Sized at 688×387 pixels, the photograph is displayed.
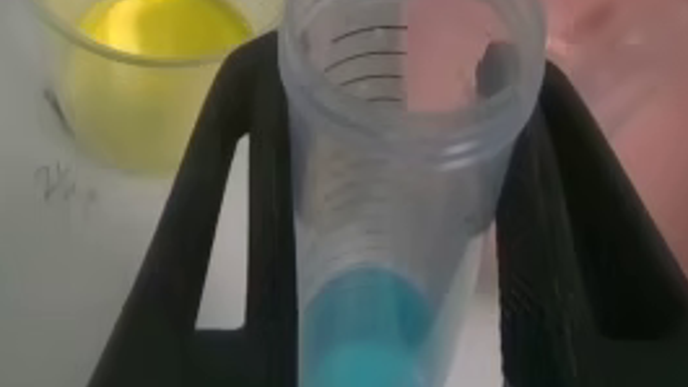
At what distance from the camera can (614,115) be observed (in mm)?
314

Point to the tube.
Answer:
(377, 276)

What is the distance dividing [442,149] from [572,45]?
0.235 meters

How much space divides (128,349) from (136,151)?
0.644 feet

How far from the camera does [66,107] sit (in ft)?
0.897

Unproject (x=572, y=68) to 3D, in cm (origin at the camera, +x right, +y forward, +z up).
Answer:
(8.6, 31.8, 4.7)

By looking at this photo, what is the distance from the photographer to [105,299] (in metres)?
0.275

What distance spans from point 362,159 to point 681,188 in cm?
23.3

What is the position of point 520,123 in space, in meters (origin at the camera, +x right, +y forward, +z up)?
(0.022, 0.104, 0.009)

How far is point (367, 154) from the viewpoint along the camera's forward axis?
10.4 centimetres

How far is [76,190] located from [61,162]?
0.011 metres

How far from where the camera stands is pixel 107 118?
0.250m

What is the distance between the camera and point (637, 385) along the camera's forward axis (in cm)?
7.7

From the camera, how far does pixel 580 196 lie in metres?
0.098

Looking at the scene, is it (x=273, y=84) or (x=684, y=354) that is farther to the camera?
(x=273, y=84)

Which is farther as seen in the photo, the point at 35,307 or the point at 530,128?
the point at 35,307

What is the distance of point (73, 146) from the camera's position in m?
0.285

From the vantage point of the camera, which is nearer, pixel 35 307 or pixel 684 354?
pixel 684 354
